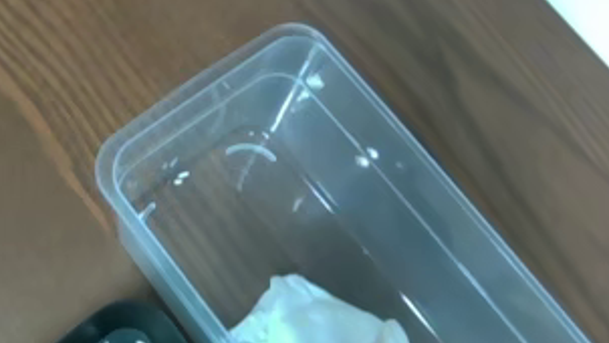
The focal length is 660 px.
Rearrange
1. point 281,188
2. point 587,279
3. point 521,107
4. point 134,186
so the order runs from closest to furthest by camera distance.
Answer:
point 134,186 → point 281,188 → point 587,279 → point 521,107

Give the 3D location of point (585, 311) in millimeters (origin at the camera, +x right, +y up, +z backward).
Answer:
(173, -89, -444)

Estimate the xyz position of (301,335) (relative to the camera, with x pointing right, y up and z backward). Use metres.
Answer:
(-0.003, -0.091, -0.363)

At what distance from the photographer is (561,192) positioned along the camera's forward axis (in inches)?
18.44

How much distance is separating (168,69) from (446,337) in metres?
0.235

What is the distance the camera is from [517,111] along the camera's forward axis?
48.0 cm

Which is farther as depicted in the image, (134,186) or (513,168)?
(513,168)

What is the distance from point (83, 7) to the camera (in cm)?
40.8

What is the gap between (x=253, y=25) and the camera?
44.3cm

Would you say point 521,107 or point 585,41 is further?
point 585,41

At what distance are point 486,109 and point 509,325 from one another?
165 mm

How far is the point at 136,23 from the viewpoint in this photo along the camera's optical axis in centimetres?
41.6

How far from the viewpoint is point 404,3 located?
487 mm

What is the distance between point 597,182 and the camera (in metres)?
0.480

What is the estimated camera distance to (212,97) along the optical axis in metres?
0.318

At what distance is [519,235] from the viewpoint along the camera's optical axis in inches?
17.66

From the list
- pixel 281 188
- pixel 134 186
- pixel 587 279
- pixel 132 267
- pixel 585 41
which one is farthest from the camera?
pixel 585 41

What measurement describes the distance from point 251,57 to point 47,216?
0.149 metres

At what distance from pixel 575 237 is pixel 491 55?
135 mm

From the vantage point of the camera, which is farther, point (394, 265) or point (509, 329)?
point (394, 265)

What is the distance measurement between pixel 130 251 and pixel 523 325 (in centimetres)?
21.2

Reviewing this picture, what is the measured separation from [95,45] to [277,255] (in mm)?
173

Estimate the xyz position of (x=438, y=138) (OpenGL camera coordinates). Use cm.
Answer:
(8.5, 2.1, -45.7)
